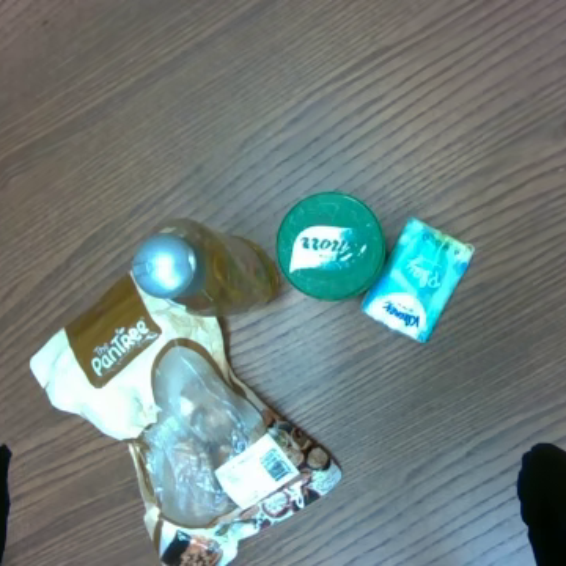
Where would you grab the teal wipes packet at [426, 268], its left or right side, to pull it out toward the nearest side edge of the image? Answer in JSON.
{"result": "right"}

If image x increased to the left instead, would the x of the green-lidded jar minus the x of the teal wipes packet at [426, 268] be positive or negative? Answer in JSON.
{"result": "positive"}

